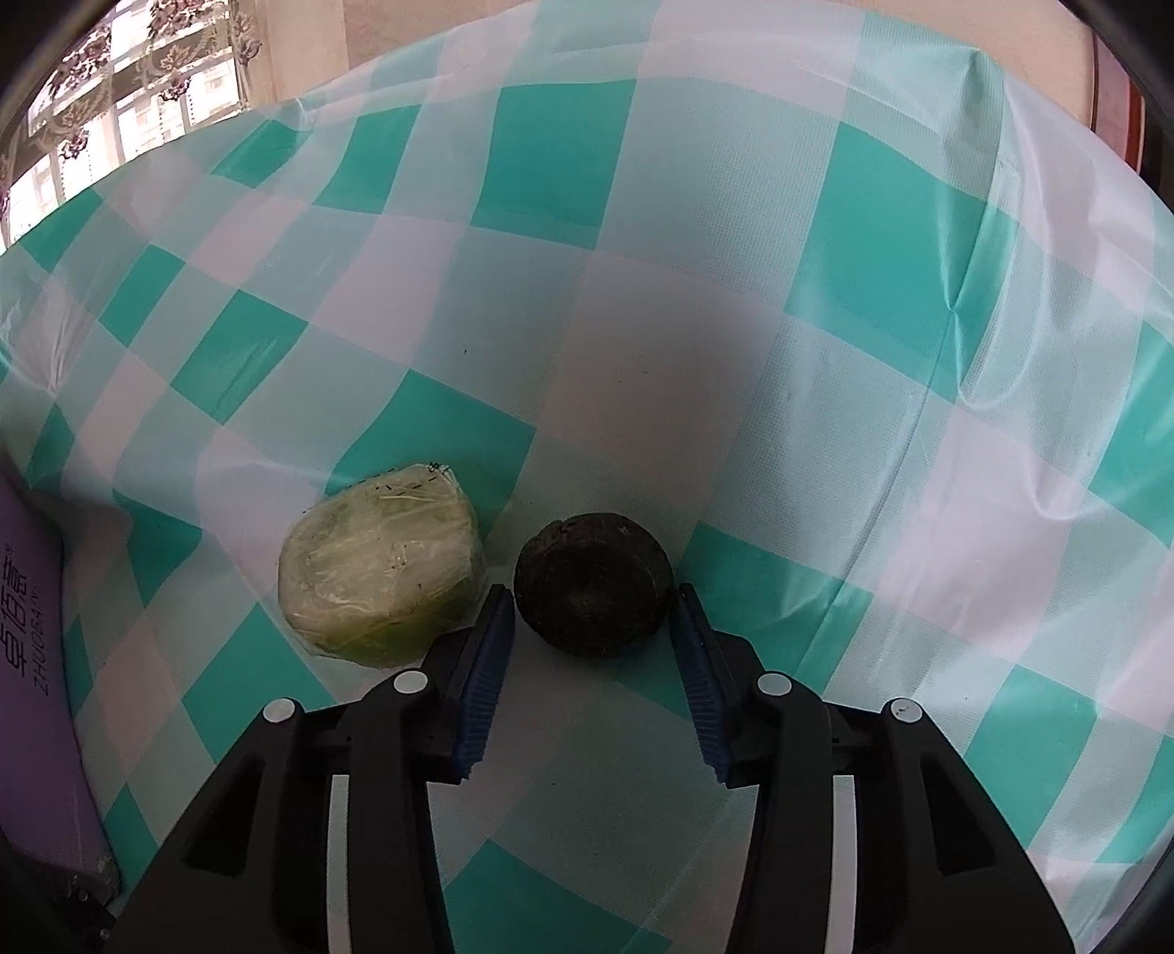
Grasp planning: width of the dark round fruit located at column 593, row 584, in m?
0.038 m

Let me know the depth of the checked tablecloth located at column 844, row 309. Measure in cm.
9.3 cm

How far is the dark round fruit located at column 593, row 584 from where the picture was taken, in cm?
10.7 cm

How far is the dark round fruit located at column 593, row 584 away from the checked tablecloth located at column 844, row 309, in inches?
3.7 in

